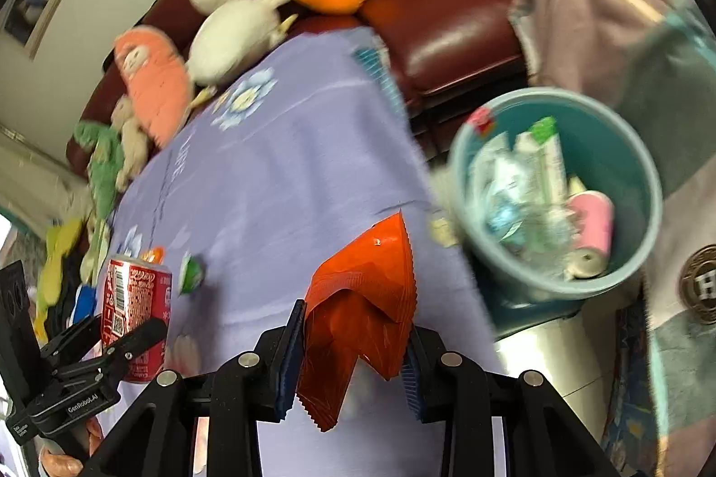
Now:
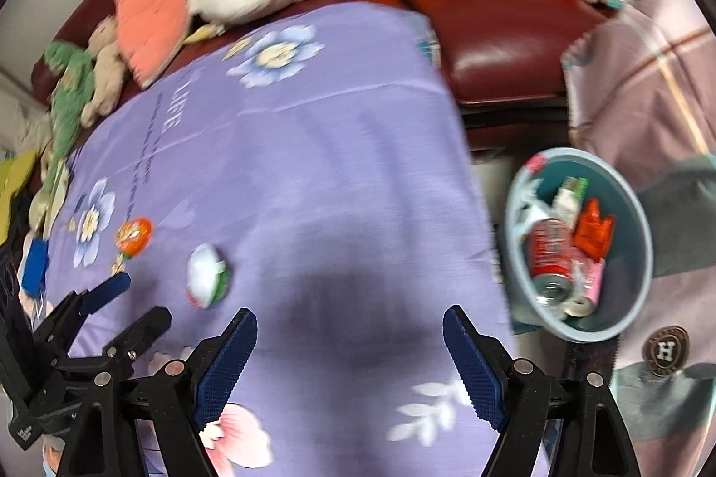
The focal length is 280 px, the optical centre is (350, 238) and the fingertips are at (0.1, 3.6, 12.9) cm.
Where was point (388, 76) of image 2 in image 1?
[318, 86]
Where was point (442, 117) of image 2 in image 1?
[360, 104]
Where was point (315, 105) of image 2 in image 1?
[267, 127]
